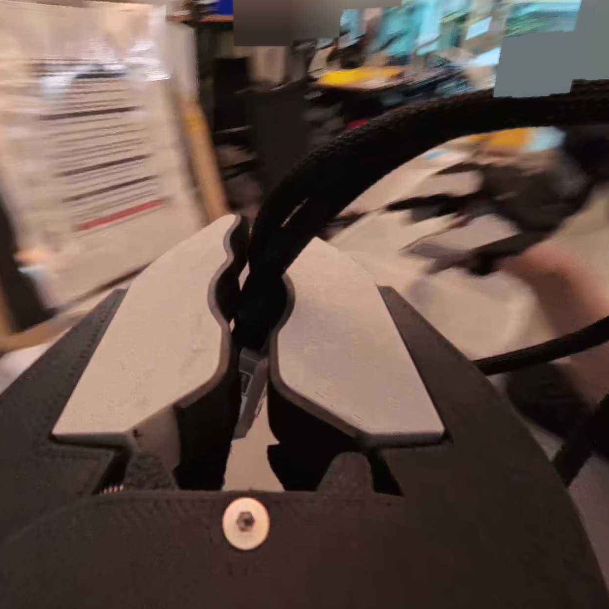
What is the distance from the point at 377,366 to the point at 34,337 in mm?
394

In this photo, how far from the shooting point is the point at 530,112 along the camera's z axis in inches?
2.74

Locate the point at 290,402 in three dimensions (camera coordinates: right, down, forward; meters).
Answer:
(-0.003, 0.016, 0.073)

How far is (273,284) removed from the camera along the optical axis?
0.10m

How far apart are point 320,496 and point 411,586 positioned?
0.043 ft

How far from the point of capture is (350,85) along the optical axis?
13.335 feet

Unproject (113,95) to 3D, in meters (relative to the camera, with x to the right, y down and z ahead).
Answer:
(-0.218, -0.240, 0.397)

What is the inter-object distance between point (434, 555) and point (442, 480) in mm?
13

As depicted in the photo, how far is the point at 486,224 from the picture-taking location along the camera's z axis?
358 mm

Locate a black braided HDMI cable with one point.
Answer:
(425,129)

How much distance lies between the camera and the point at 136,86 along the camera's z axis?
419 mm

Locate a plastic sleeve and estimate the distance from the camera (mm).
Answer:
(62, 124), 356 mm

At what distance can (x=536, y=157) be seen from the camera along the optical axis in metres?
0.39

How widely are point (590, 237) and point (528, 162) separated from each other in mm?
715

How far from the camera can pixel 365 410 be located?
73mm

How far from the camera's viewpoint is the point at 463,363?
0.271 feet
